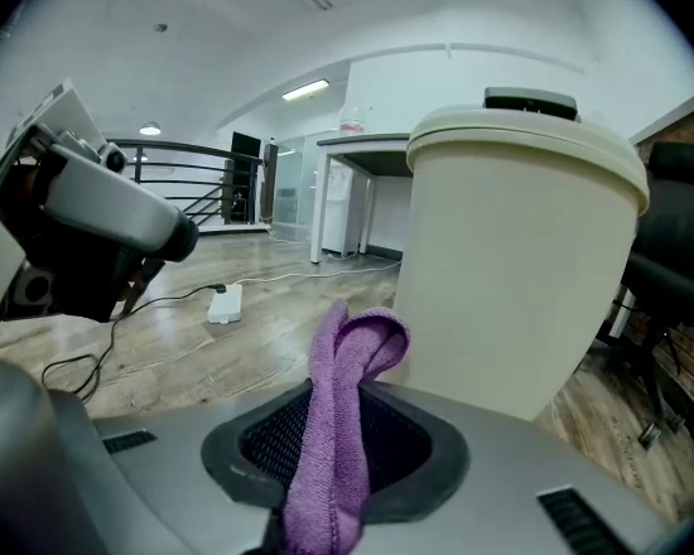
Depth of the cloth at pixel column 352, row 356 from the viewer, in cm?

That's 10.2 centimetres.

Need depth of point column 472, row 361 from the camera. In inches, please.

Depth: 5.0 inches.

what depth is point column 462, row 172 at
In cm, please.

Depth: 11.9 centimetres.

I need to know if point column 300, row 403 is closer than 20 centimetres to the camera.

Yep

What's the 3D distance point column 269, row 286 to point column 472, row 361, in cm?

Around 75.2 centimetres, point to point.

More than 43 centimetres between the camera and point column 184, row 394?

Nope

